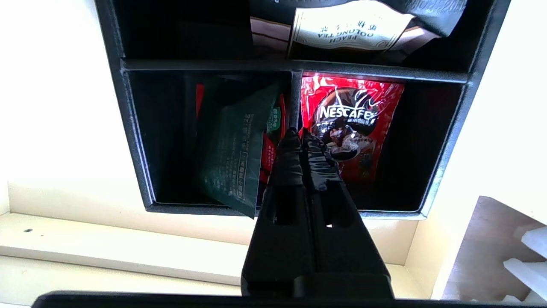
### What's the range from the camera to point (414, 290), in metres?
Looks like 0.328 m.

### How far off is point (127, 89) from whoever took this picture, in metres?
0.144 m, roughly.

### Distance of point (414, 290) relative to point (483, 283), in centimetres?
Somewhere around 56.1 cm.

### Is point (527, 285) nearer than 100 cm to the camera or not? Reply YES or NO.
YES

